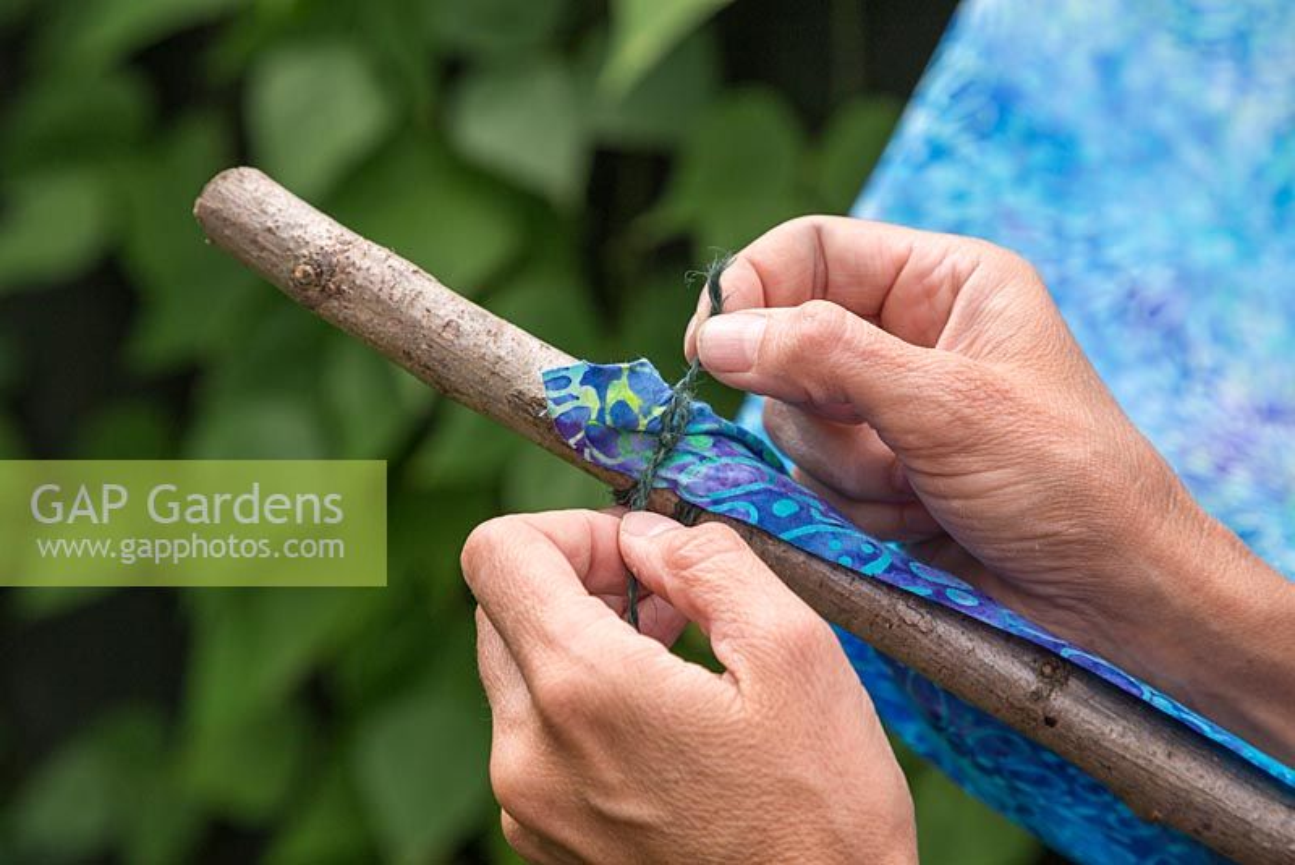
<question>Depth reading at the green twine?</question>
<answer>0.515 meters.</answer>
